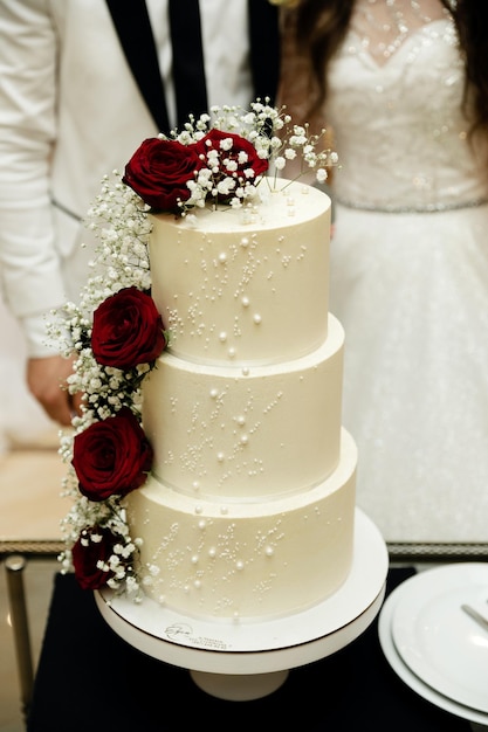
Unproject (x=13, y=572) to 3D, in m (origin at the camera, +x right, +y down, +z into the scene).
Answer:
(-0.42, 0.37, 1.60)

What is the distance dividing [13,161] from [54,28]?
33 centimetres

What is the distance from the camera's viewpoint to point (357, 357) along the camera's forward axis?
7.24ft

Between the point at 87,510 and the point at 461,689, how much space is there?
59 cm

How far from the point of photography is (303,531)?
122cm

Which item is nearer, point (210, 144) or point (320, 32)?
point (210, 144)

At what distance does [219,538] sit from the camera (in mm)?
1193

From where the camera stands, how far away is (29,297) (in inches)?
85.9

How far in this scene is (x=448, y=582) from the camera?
145cm

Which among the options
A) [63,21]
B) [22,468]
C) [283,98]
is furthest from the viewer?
[22,468]

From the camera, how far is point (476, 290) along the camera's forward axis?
7.22ft

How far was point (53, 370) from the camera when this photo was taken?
2.15 metres

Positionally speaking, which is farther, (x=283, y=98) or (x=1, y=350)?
(x=1, y=350)

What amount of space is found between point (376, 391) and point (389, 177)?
0.53 metres

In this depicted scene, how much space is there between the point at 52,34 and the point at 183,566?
1.29 m

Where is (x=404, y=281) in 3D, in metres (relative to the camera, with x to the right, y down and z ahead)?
(0.40, -0.21, 2.22)

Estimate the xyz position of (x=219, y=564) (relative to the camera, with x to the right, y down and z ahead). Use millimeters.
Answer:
(-34, 272, 1209)

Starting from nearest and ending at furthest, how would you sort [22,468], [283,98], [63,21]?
[63,21] < [283,98] < [22,468]

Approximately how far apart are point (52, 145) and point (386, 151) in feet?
2.71

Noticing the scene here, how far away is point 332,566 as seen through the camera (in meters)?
1.29

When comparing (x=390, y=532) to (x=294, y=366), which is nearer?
(x=294, y=366)

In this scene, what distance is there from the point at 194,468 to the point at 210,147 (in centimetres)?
43

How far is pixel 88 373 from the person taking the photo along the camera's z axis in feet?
4.00
